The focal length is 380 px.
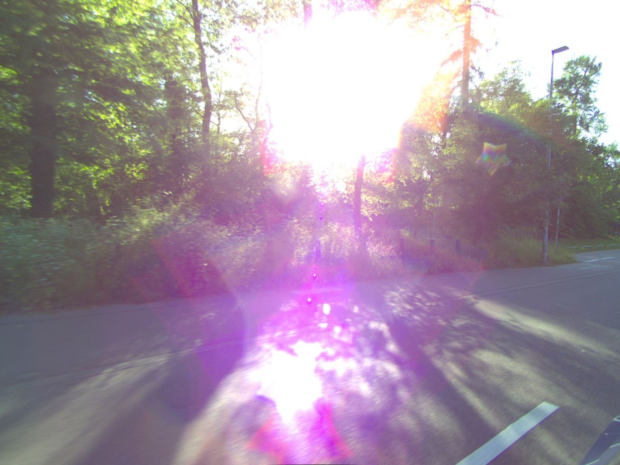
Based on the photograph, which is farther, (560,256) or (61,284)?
(560,256)

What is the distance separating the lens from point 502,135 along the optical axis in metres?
12.9

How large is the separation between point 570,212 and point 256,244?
39.2 metres

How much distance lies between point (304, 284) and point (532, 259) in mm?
11291

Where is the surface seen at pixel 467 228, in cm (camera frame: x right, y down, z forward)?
(647, -17, 1564)

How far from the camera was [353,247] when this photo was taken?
393 inches

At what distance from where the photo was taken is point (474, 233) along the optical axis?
15736mm

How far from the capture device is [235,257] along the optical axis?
27.0 ft

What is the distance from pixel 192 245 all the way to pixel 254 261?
156cm

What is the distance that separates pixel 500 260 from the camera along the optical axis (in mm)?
14018

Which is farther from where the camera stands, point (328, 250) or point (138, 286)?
point (328, 250)

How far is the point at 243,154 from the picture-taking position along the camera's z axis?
850 inches

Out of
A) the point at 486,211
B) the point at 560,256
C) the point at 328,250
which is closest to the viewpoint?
the point at 328,250

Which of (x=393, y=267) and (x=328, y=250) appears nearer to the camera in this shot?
(x=328, y=250)

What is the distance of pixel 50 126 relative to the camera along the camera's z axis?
33.7 feet

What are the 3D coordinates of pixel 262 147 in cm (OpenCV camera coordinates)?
(-290, -503, 2372)

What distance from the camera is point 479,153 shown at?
1470 centimetres

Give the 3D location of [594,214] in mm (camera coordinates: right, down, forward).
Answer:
(27763, -1731, 37011)

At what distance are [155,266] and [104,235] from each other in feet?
3.60

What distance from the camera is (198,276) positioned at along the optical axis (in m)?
7.54

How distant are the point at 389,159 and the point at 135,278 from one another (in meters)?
11.1

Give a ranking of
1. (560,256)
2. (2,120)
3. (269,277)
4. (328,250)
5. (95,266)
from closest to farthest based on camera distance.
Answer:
(95,266) → (269,277) → (328,250) → (2,120) → (560,256)

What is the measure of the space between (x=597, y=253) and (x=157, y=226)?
988 inches
